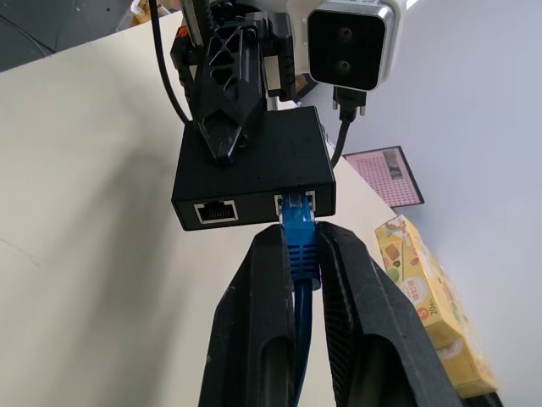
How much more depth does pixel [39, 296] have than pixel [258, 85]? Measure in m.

Approximately 0.037 m.

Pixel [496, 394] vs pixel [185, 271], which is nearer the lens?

Pixel [185, 271].

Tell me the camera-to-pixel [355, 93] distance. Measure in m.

Approximately 0.190 m.

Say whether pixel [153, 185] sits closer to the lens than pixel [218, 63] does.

No.

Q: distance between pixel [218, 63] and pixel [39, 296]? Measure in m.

Approximately 0.142 m.

